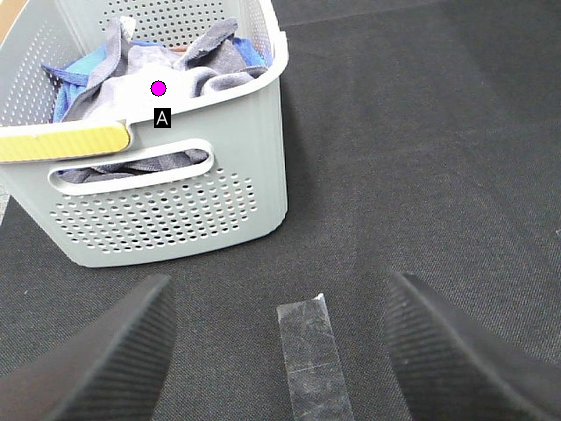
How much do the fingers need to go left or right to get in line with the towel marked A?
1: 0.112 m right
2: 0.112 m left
2

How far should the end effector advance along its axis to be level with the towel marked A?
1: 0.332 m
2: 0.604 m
1

